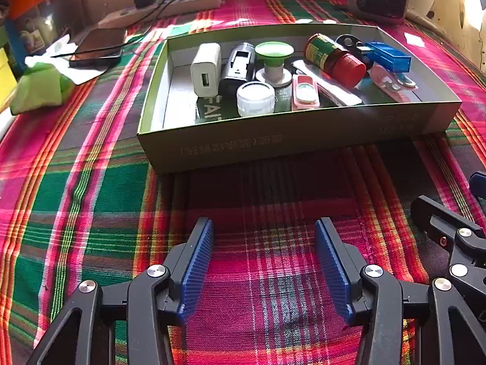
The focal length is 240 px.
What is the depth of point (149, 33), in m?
0.323
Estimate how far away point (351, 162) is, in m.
0.156
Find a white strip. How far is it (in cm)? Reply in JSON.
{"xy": [337, 92], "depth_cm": 18.6}
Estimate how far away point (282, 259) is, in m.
0.117
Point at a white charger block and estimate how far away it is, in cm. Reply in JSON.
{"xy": [206, 69], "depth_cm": 17.8}
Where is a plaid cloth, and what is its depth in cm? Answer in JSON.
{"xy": [77, 193], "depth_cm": 13.9}
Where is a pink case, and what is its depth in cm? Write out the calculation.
Position in the image: (304, 92)
Opposite edges: (292, 92), (318, 91)
Size in the image = sqrt((318 - 292)**2 + (92 - 91)**2) = 26 px
Physical size ~ 1.8 cm
Distance = focal length * physical size / size in the image = 240 * 1.8 / 26 = 16.6 cm
